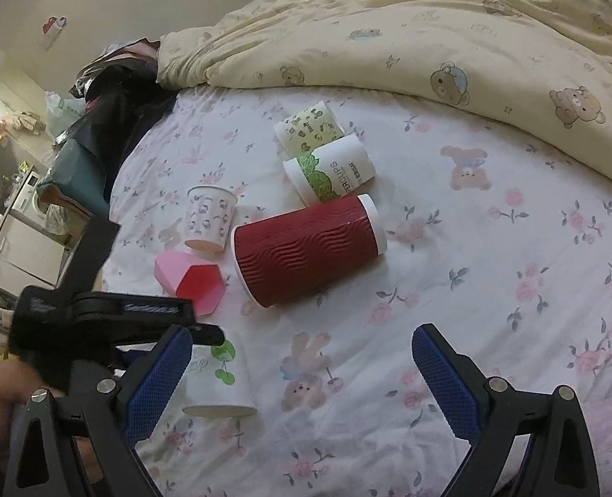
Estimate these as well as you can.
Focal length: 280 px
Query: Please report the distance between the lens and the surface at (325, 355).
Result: The surface at (325, 355) sits about 239 mm away.
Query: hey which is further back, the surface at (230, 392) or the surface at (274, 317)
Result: It's the surface at (274, 317).
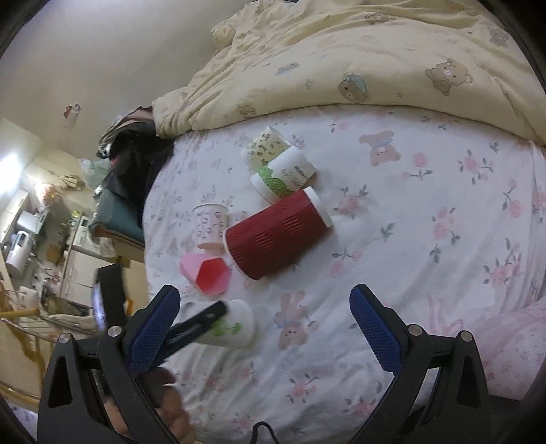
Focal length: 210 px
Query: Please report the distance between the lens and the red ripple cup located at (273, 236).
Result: The red ripple cup located at (273, 236) sits about 248 mm away.
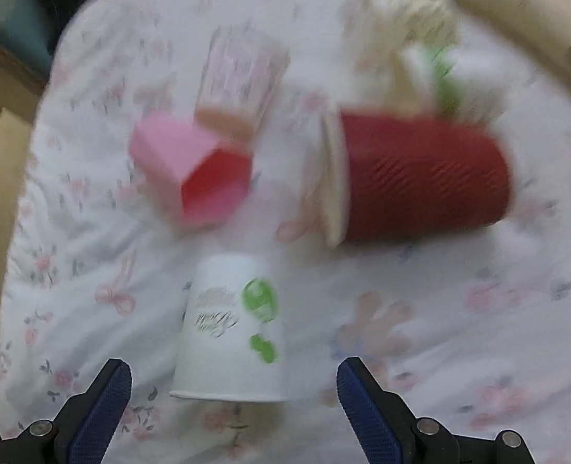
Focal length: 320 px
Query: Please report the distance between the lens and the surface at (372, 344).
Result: The surface at (372, 344) sits about 190 mm away.
